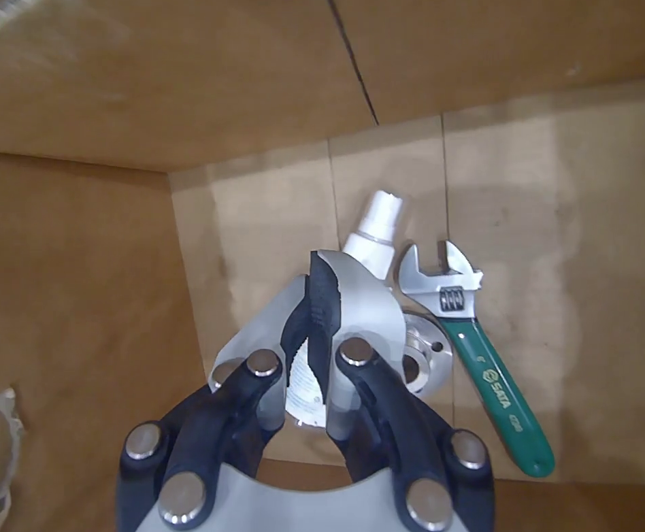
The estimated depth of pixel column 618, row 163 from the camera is 15.1 cm.
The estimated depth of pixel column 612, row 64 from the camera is 12.7 cm.
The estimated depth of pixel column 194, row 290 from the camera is 22.7 cm.
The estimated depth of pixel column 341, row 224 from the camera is 19.1 cm.
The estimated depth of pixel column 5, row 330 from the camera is 12.4 cm.
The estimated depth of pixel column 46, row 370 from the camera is 13.7 cm.
